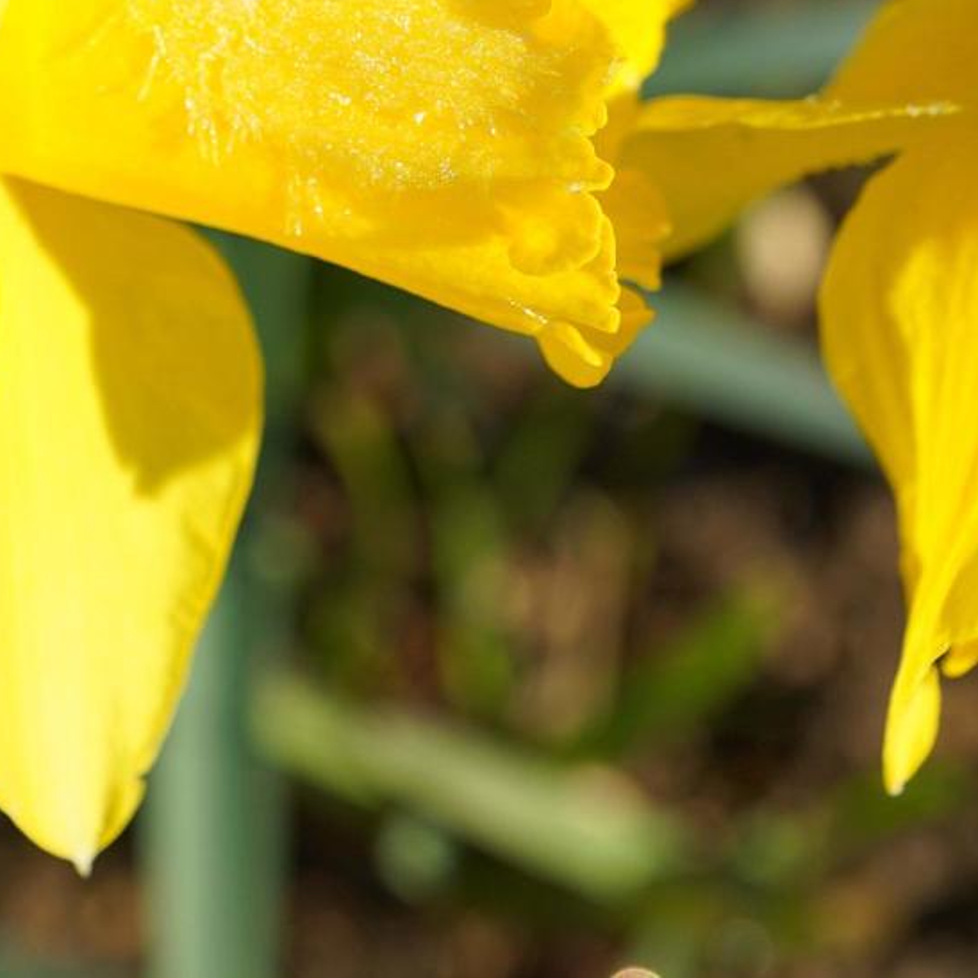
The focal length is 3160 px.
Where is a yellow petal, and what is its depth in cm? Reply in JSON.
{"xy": [955, 402], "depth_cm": 18.7}
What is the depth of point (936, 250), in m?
0.189
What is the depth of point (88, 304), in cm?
20.0
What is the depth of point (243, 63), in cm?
18.8
